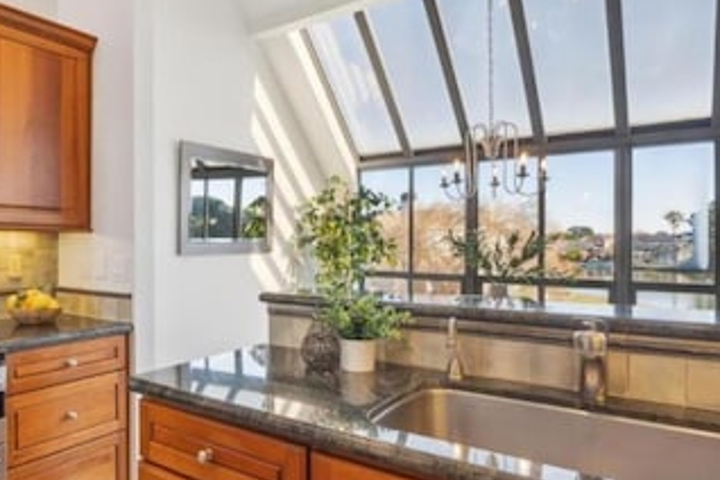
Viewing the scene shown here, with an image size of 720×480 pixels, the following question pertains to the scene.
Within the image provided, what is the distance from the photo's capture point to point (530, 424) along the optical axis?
161 centimetres

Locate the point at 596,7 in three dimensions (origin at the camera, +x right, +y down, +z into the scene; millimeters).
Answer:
(1825, -1904, 5354)

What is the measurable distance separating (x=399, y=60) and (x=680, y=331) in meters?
4.84

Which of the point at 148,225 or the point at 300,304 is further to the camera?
the point at 148,225

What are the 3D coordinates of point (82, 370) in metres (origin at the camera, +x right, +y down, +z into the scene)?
(-1.23, 0.58, 2.35)

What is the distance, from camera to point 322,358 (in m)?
1.74

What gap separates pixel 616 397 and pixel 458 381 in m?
0.37

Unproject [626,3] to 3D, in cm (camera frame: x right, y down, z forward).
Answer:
(203, -191, 534)

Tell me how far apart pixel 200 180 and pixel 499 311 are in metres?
1.96

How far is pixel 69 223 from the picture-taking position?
8.61 feet

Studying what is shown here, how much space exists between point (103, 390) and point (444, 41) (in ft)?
14.8

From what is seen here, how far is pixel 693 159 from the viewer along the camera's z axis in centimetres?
588

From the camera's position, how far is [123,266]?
8.69 feet

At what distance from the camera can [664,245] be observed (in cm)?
593

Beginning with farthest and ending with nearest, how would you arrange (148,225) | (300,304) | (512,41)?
(512,41)
(148,225)
(300,304)

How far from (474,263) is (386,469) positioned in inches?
196

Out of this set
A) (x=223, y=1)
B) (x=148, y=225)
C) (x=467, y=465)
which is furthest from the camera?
(x=223, y=1)

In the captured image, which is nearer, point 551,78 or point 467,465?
point 467,465

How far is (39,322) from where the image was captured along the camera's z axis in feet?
8.15

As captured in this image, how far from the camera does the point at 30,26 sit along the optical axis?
2424 mm

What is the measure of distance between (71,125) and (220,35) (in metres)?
1.27

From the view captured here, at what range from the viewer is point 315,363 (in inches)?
68.7
